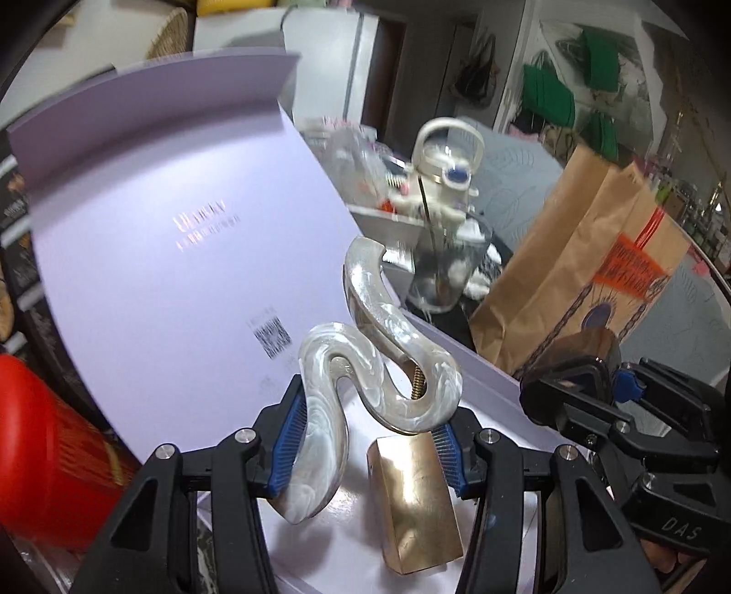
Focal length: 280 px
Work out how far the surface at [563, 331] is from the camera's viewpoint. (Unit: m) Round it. 0.19 m.
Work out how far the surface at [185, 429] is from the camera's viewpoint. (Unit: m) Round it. It's about 0.12 m away.
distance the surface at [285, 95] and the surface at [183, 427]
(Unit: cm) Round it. Approximately 40 cm.
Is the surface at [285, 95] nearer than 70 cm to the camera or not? Yes
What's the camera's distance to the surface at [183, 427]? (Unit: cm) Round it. Depth: 12 cm.
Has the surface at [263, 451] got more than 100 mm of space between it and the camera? No
